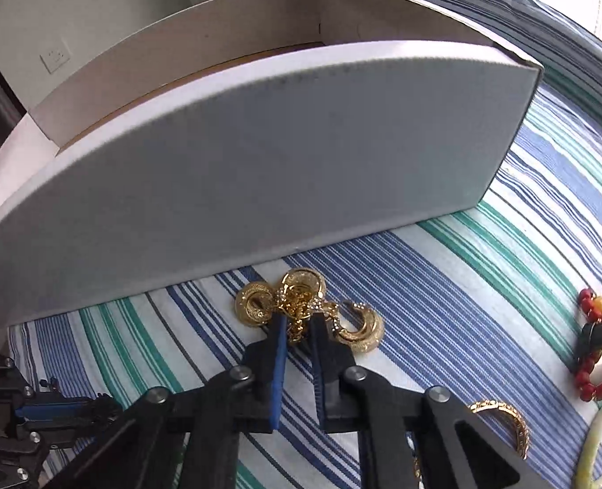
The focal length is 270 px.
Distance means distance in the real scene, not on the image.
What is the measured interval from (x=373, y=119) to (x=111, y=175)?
84mm

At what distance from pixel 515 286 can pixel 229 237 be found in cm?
14.6

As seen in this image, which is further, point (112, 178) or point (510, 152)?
point (510, 152)

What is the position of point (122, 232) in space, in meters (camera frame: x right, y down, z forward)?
(-0.071, -0.005, 0.091)

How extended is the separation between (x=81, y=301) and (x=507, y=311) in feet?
0.805

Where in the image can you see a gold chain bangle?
[504,419]

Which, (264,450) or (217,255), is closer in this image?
(264,450)

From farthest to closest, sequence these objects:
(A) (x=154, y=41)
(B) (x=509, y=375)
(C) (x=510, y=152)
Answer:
(A) (x=154, y=41), (C) (x=510, y=152), (B) (x=509, y=375)

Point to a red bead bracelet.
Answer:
[597, 366]

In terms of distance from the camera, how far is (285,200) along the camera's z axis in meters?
0.103

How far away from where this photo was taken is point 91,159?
60 millimetres

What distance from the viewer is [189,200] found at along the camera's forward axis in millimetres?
89

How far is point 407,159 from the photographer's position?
0.316ft

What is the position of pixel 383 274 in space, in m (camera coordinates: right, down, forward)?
(0.039, 0.014, 0.126)

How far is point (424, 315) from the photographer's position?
0.371 ft

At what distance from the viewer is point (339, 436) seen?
93 millimetres

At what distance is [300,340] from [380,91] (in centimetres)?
10.1

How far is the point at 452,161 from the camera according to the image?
102 millimetres

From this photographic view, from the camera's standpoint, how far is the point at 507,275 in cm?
11.3
